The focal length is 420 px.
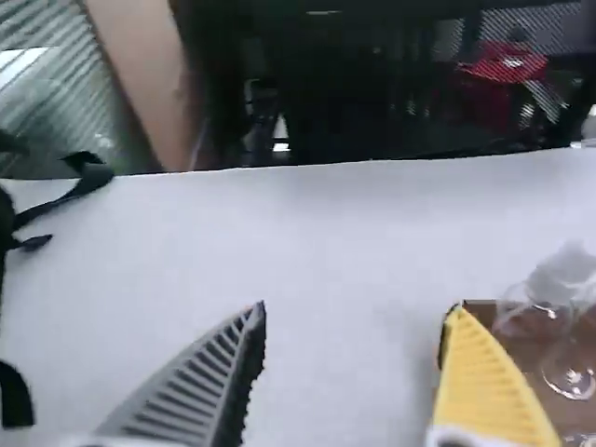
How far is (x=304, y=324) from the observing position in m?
0.35

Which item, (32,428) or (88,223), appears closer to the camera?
(32,428)

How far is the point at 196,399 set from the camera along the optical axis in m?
0.09

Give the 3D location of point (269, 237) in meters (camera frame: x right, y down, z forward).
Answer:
(-0.030, 0.016, 0.427)

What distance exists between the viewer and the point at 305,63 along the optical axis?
532 millimetres

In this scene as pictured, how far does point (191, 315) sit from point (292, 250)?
112mm

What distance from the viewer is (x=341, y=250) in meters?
0.41

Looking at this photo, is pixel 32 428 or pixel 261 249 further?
pixel 261 249

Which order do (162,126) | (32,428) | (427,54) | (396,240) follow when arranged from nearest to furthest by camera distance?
(32,428) → (396,240) → (427,54) → (162,126)

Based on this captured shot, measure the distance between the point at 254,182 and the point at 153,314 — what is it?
0.19m

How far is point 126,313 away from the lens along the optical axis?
37.7 cm

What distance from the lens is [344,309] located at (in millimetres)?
360

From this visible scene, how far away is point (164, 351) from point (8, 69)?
0.59m

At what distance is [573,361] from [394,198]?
0.706 ft

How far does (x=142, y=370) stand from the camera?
1.106ft

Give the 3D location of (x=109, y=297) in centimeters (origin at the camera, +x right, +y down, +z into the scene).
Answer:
(-17.6, 7.0, 39.1)

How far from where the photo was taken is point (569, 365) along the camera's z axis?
302mm

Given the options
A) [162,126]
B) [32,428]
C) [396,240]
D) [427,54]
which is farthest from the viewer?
[162,126]

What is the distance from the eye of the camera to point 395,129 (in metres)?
0.61

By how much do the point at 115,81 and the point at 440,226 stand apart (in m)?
0.76

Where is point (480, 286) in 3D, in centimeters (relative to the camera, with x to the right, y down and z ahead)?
(15.7, 5.6, 36.4)

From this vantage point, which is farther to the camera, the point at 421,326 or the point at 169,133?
the point at 169,133

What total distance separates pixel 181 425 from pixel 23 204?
51.5 cm
